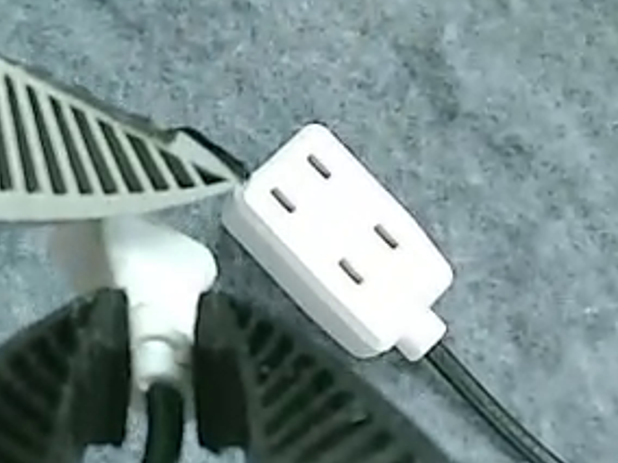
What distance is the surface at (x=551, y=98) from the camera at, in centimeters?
29 centimeters
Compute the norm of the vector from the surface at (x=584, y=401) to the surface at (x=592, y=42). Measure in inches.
4 inches
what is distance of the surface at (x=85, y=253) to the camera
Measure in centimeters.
16 centimeters
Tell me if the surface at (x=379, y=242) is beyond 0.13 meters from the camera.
Yep
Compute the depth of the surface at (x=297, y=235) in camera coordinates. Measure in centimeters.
23 centimeters
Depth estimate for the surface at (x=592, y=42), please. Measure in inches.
12 inches
